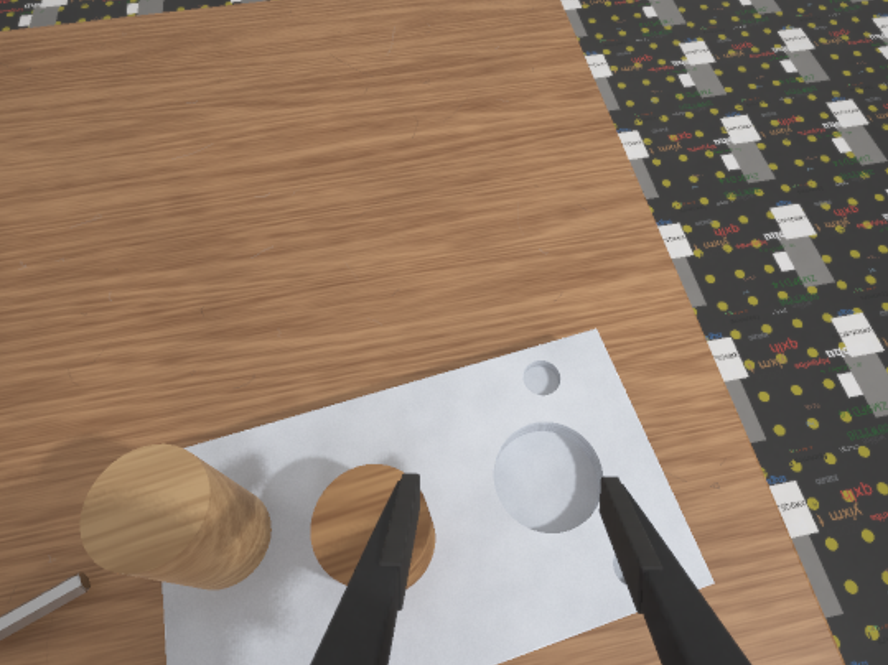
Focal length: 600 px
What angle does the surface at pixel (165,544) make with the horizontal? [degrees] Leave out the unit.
0
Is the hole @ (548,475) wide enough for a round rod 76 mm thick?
no
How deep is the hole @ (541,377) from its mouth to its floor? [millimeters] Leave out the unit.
7
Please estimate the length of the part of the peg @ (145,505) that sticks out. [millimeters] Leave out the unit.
64
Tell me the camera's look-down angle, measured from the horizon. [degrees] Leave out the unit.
63
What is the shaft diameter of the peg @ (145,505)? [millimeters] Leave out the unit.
38
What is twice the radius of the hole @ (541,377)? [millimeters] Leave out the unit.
17
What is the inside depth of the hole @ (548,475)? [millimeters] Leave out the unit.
14
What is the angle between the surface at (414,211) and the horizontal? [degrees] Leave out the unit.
0
